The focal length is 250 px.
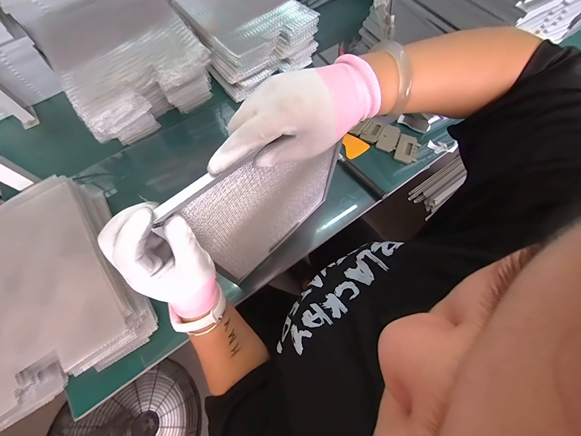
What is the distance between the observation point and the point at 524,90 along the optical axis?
0.809 ft

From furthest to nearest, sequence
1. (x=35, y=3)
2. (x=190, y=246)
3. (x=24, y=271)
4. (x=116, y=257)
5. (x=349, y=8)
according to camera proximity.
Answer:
1. (x=349, y=8)
2. (x=35, y=3)
3. (x=24, y=271)
4. (x=190, y=246)
5. (x=116, y=257)

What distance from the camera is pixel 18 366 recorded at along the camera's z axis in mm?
392

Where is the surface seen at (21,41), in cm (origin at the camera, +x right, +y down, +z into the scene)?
(-65.4, -42.8, 60.9)

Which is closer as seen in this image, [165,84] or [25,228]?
[25,228]

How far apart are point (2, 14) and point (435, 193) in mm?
1209

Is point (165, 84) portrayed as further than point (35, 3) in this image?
No

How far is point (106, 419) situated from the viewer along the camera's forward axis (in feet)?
2.48

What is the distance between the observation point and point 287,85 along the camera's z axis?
21.6 centimetres

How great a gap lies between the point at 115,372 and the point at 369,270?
500 mm

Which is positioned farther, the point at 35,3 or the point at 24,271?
the point at 35,3

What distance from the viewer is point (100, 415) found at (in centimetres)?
75.2

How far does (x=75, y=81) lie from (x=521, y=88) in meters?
0.71

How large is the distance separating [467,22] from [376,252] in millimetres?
494

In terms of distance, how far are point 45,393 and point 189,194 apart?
499 millimetres

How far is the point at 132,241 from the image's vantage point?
0.666 feet

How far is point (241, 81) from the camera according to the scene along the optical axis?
69.8 cm

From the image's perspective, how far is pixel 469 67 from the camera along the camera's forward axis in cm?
25.5

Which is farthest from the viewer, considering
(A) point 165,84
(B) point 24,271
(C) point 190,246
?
(A) point 165,84

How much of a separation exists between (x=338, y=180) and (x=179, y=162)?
470 mm

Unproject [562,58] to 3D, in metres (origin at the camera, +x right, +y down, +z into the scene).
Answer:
(0.263, -0.154, 0.242)

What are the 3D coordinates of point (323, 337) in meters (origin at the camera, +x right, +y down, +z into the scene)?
(0.037, 0.135, 0.284)

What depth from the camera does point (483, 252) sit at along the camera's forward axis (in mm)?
234
